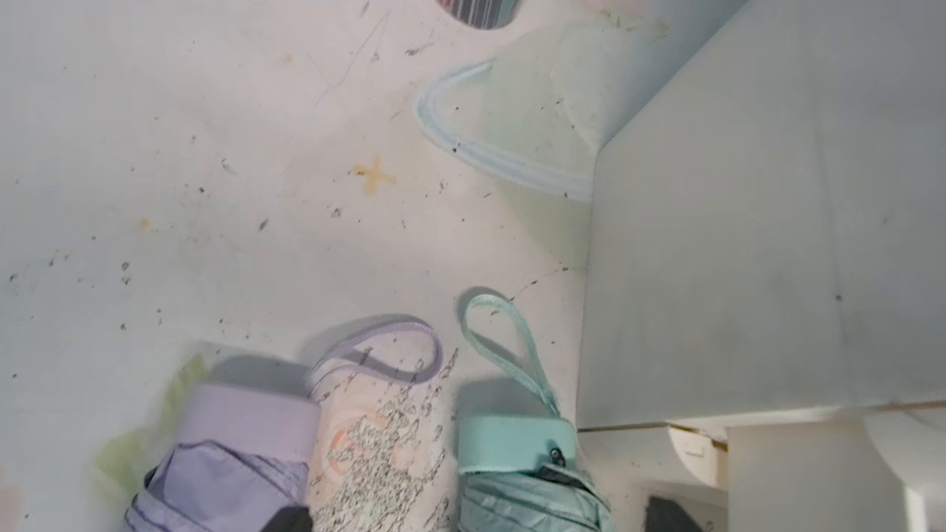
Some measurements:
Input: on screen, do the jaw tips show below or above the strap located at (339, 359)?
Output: below
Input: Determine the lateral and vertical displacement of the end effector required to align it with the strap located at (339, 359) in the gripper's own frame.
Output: left: 6.6 cm / down: 7.5 cm
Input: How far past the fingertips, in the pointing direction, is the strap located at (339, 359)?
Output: approx. 12.7 cm
